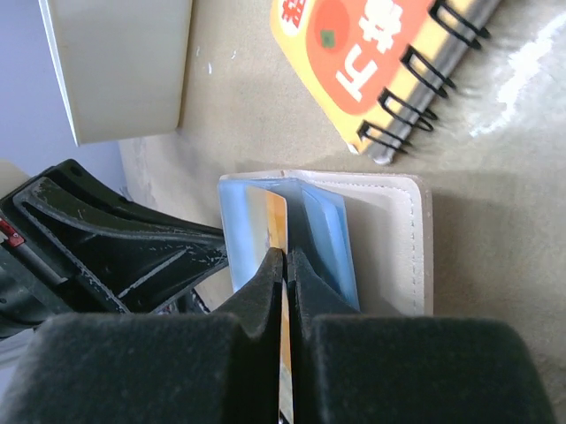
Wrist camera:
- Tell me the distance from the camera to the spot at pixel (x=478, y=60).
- 8.4 centimetres
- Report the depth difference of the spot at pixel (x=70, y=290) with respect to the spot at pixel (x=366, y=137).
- 9.3 centimetres
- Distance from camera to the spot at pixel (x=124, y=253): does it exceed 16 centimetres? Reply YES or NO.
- YES
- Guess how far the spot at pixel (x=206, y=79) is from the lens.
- 23.0 centimetres
